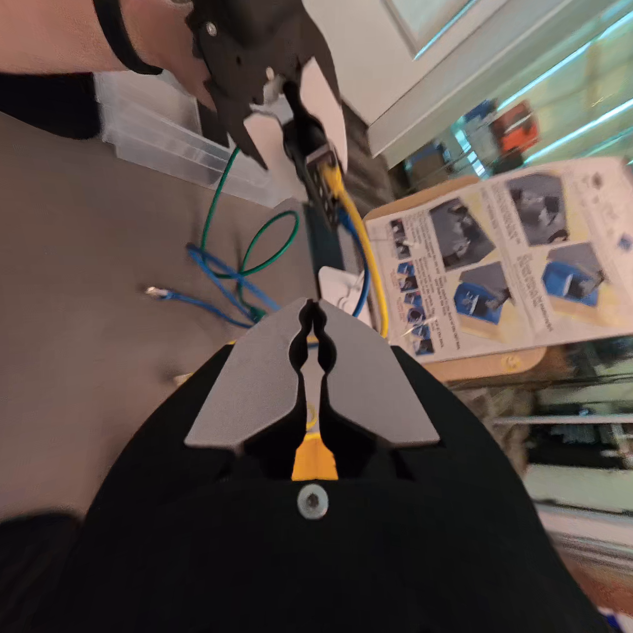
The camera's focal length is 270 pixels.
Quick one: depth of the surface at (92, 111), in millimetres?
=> 346 millimetres.
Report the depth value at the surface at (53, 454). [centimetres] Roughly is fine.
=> The camera is 25 centimetres from the surface at (53, 454).
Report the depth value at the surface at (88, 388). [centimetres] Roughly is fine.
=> Close to 28 centimetres.
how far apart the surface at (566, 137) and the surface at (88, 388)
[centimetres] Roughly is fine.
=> Somewhere around 619 centimetres.
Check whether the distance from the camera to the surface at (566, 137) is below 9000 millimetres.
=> yes
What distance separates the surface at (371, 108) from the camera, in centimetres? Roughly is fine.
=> It's roughly 304 centimetres from the lens.
